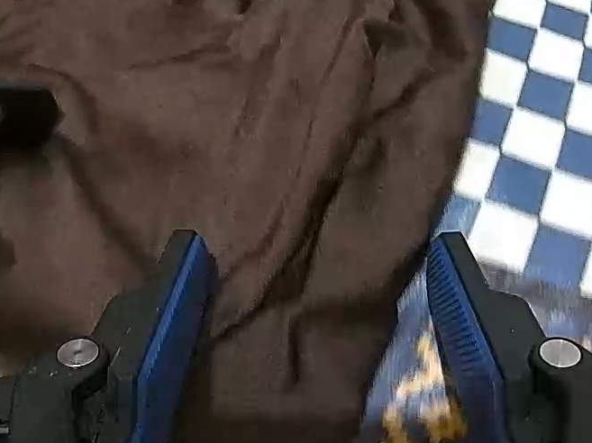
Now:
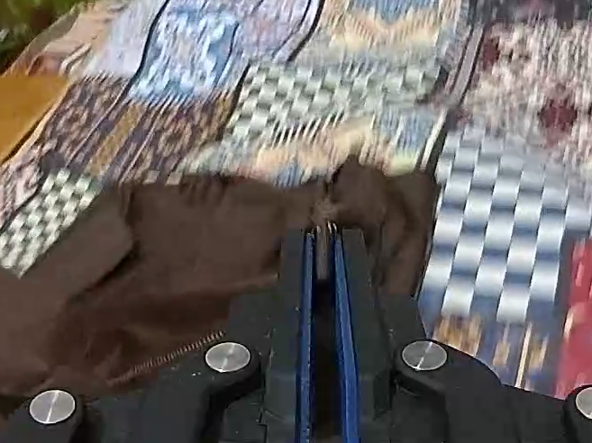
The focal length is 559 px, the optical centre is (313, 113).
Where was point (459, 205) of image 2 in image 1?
[523, 35]
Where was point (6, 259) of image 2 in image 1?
out of view
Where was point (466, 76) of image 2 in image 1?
out of view
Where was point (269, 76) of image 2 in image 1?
out of view
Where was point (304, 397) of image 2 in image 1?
on the gripper
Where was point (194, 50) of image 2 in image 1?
out of view
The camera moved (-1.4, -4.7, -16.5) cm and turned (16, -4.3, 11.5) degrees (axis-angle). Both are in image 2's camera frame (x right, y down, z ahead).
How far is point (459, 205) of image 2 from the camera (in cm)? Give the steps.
Same point in image 1: (523, 35)
Lens distortion: too large to triangulate
Depth ~ 31.9 cm
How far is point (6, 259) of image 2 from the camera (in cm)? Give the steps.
Same point in image 1: out of view, so can't triangulate
Depth ~ 49.3 cm
